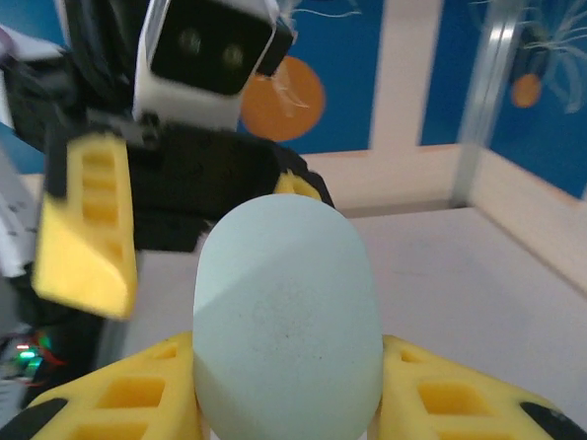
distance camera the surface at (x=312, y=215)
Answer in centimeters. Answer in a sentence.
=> The surface at (x=312, y=215) is at a depth of 9 cm.
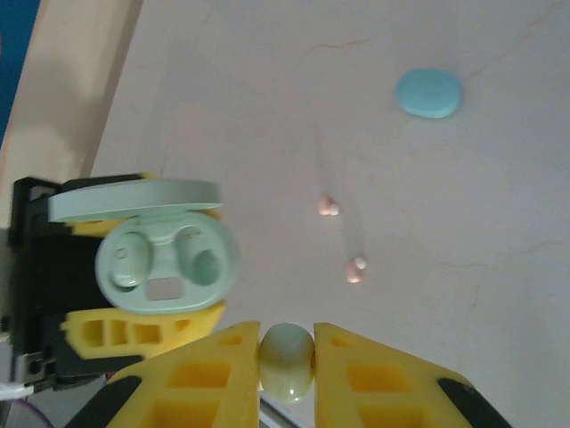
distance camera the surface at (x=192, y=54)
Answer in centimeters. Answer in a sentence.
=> The surface at (x=192, y=54) is at a depth of 55 cm.
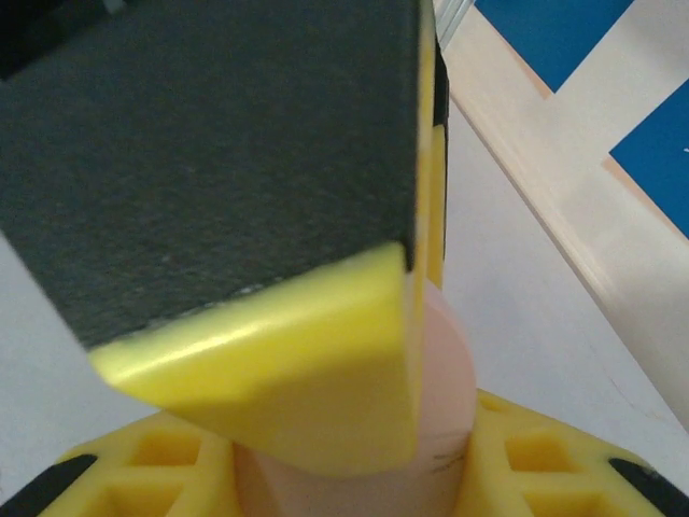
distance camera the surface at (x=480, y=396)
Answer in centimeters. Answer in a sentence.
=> The surface at (x=480, y=396) is at a depth of 8 cm.
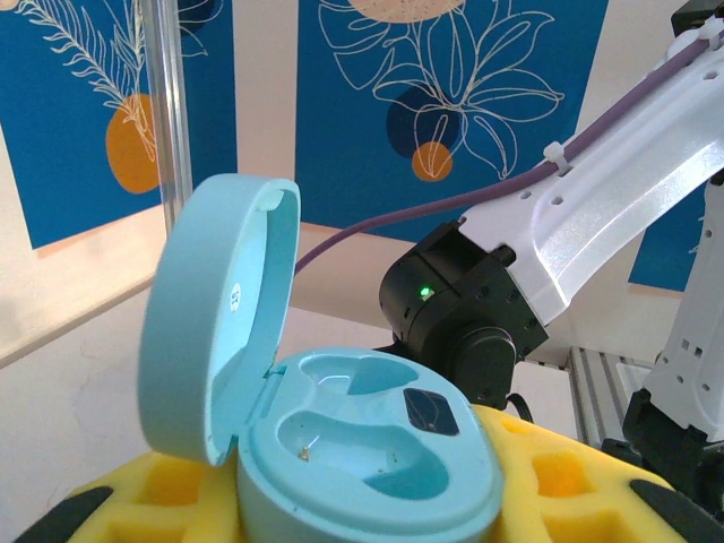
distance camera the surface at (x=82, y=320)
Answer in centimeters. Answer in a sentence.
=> The surface at (x=82, y=320) is at a depth of 68 cm.
